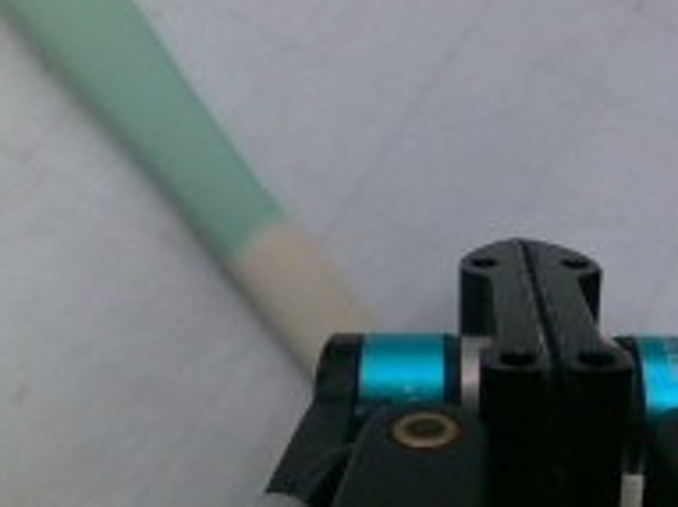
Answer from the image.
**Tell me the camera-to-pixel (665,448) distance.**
~6.5 centimeters

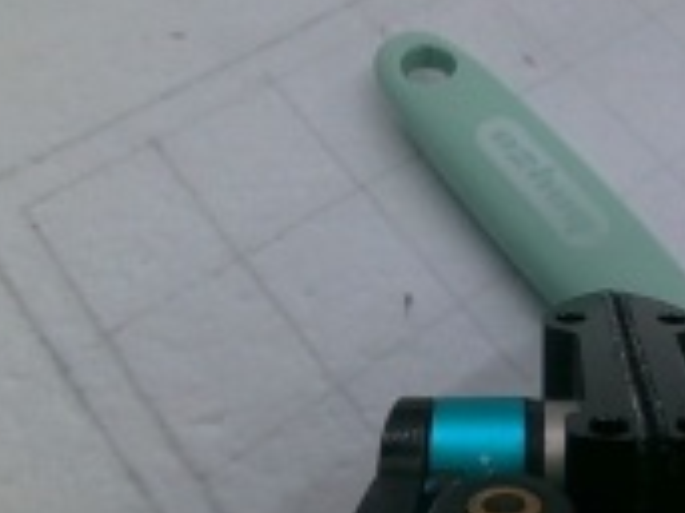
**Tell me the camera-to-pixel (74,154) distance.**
~13.6 centimeters

